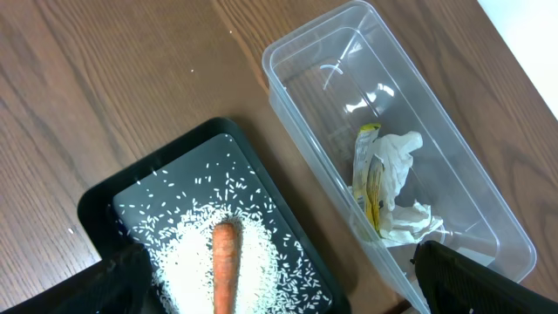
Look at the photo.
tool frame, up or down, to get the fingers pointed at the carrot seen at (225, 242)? down
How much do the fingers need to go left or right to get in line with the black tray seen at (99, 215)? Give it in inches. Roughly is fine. 8 in left
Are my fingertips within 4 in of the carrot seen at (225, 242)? no
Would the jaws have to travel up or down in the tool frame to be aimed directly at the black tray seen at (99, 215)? down
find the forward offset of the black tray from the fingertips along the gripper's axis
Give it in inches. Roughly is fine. 7 in
